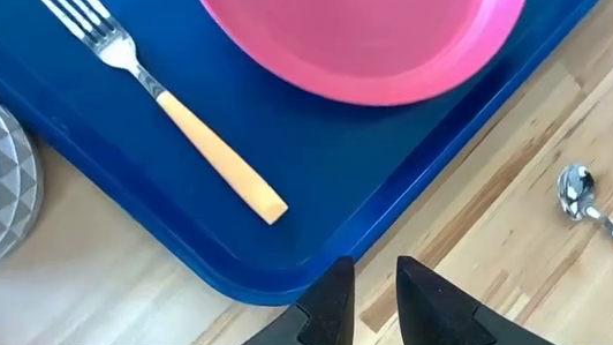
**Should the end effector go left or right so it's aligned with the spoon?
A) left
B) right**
B

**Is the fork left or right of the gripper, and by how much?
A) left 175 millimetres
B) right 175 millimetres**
A

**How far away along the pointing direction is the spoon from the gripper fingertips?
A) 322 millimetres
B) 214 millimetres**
B

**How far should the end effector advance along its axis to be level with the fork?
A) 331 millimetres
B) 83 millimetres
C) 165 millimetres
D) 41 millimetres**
C

